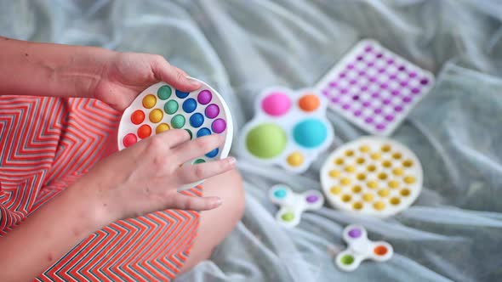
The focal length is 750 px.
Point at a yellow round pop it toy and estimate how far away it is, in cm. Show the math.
Position in the image: (372, 177)
Edge pixels: (321, 177), (422, 177)
Apparent span = 422 - 321 = 101 px
True span: about 13.0 cm
Depth = focal length * true span / apparent span = 750 * 13.0 / 101 = 96.5 cm
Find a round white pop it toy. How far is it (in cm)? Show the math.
Position in the image: (178, 115)
Edge pixels: (122, 114), (231, 121)
Apparent span = sqrt((231 - 122)^2 + (121 - 114)^2) = 109 px
True span: about 11.6 cm
Depth = focal length * true span / apparent span = 750 * 11.6 / 109 = 79.8 cm
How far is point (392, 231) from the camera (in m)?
0.905
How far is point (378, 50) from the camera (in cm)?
112.1
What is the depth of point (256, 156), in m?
1.016
